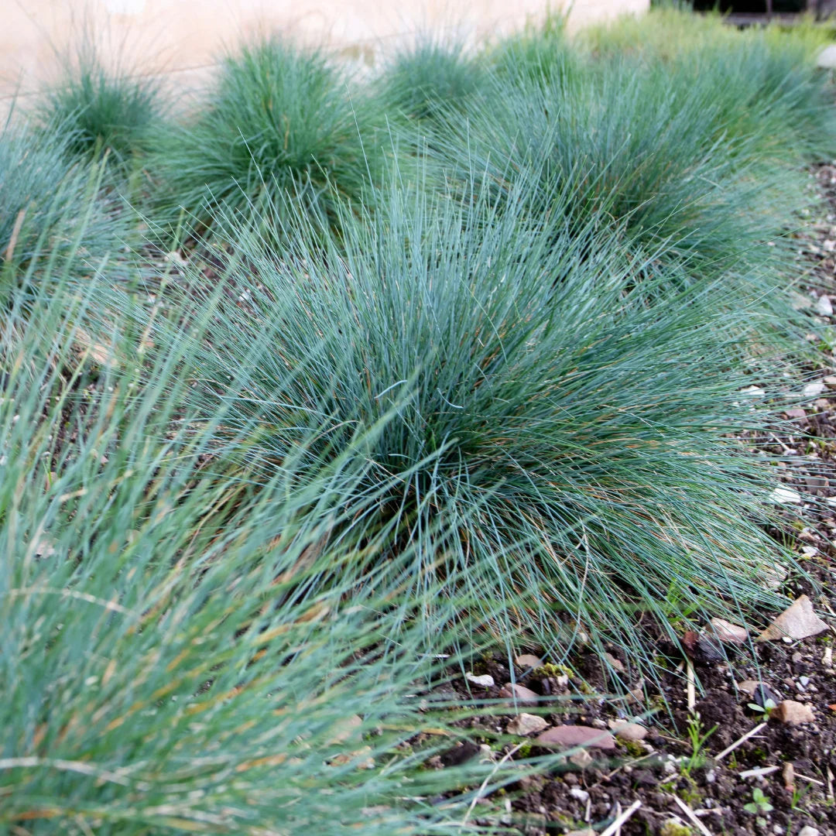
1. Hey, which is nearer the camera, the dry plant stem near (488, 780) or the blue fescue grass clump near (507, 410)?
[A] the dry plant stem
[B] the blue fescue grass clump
A
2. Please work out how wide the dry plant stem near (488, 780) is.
0.3 cm
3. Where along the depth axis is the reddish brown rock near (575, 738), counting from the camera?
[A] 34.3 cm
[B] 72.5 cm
B
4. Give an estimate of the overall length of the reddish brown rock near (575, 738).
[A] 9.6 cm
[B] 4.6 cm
B
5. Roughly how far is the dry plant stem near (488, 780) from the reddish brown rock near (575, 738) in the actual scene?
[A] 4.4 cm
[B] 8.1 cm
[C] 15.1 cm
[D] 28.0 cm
B
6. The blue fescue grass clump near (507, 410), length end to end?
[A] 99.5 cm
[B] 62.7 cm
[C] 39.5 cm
C
